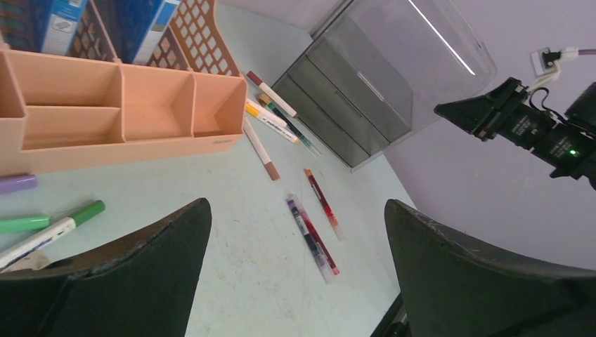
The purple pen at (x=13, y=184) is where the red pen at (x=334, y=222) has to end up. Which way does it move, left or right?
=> left
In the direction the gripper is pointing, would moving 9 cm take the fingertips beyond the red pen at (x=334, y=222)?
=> nope
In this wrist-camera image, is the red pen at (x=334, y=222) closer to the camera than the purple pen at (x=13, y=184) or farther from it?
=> farther
